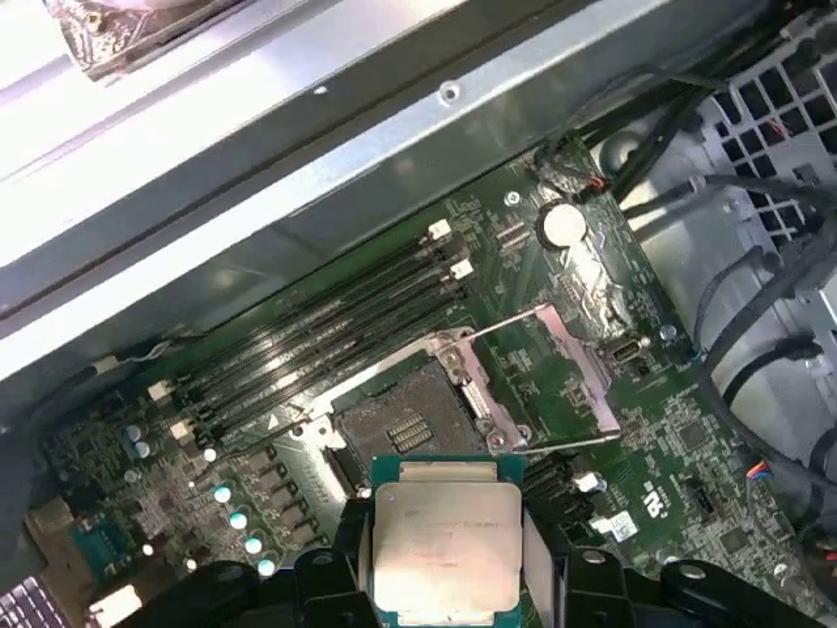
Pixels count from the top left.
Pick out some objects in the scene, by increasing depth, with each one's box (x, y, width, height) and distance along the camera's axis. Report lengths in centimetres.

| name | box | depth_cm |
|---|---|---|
| black cable | [623, 174, 209, 46] | 22.6 |
| black cable | [698, 369, 139, 126] | 24.5 |
| black cable | [194, 410, 116, 73] | 25.4 |
| green motherboard | [43, 141, 776, 474] | 25.5 |
| black cable | [578, 7, 228, 140] | 25.7 |
| black cable | [745, 479, 48, 78] | 26.1 |
| black cable | [794, 510, 43, 104] | 26.1 |
| black cable | [611, 33, 166, 170] | 26.5 |
| black cable | [799, 427, 38, 98] | 26.8 |
| black cable | [723, 336, 100, 71] | 26.9 |
| black cable | [692, 246, 73, 106] | 26.9 |

